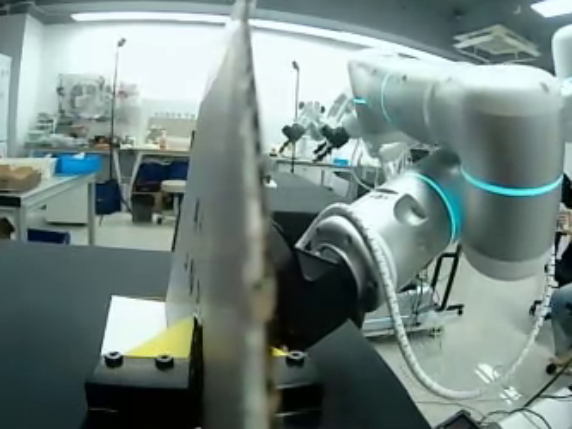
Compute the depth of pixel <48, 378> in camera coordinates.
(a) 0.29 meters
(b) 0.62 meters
(a) 0.29 meters
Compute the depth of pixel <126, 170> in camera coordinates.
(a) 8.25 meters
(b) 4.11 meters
(b) 4.11 meters
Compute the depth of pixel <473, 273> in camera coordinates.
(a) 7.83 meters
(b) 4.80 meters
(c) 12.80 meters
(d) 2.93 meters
(d) 2.93 meters
